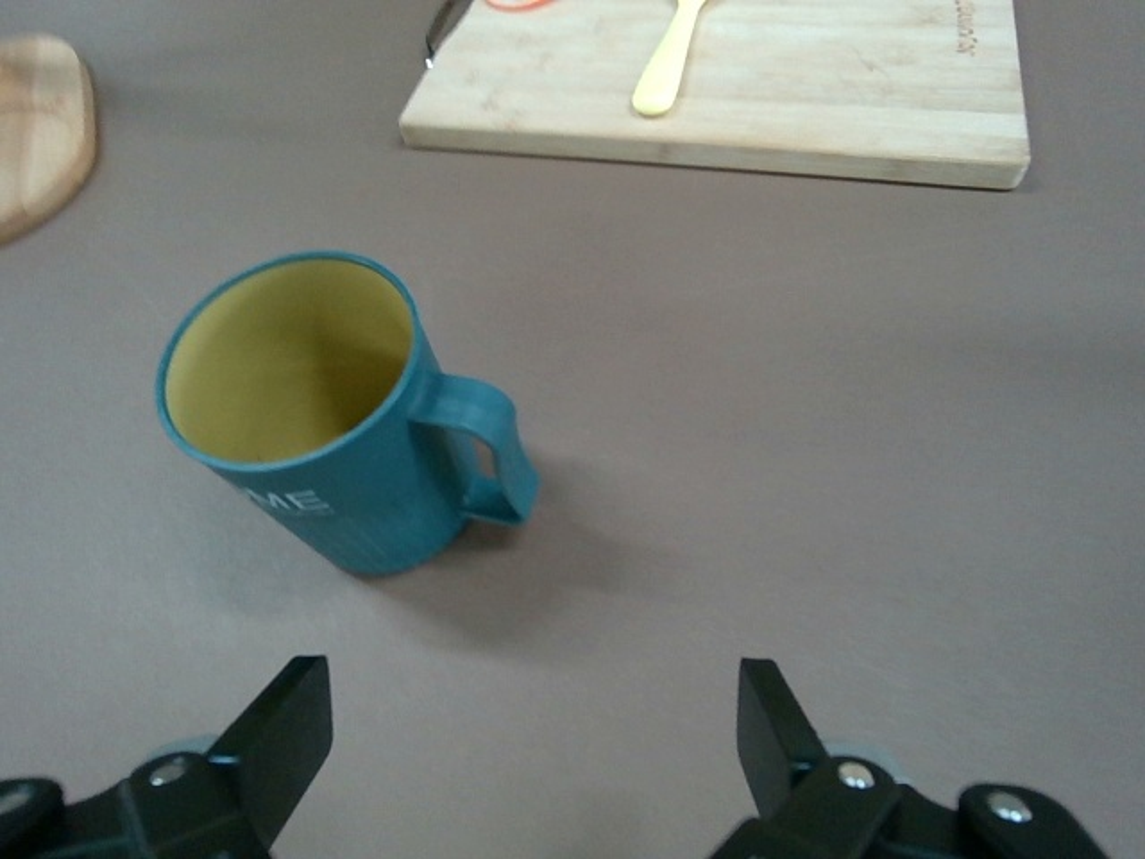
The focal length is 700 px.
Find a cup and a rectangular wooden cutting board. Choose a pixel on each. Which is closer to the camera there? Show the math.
Cup: at (305, 385), depth ≈ 26.9 cm
Rectangular wooden cutting board: at (891, 90), depth ≈ 36.2 cm
Compare the depths: 26.9 < 36.2
Answer: cup
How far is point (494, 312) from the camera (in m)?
0.335
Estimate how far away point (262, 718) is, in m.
0.123
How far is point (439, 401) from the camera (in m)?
0.210
